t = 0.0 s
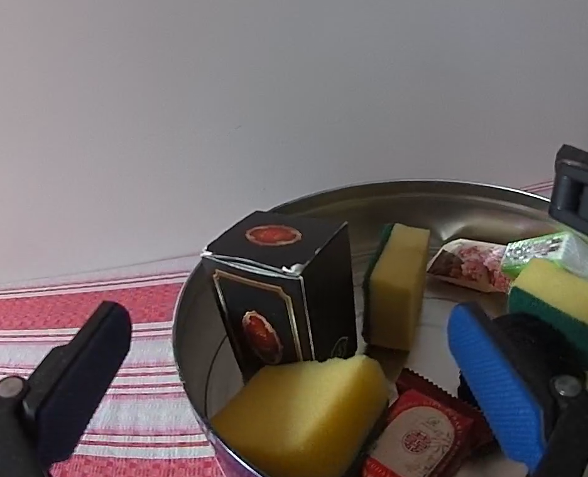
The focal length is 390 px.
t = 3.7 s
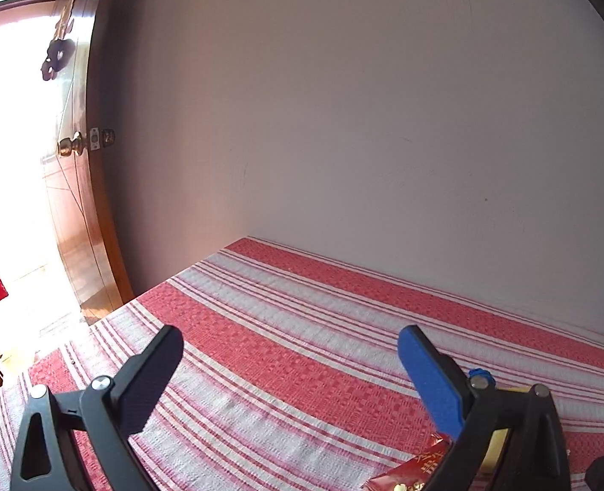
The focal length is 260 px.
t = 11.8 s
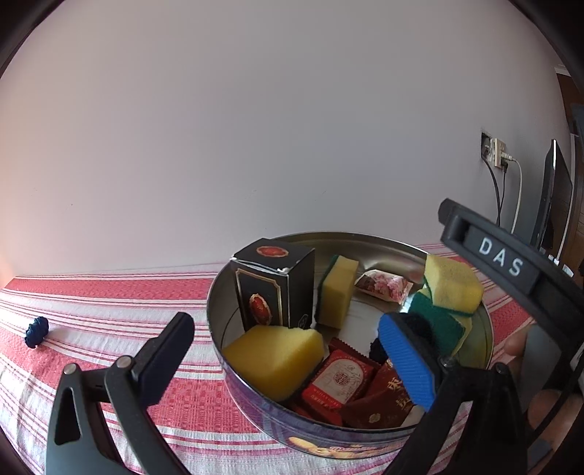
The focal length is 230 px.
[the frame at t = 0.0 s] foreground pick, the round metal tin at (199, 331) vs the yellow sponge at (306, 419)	yellow sponge
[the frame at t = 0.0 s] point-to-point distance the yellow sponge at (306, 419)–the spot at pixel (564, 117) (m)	0.47
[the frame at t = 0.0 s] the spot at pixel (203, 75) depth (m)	0.28
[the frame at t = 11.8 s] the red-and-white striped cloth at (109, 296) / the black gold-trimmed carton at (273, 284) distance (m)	0.30
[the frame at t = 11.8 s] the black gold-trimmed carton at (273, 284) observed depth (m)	0.16
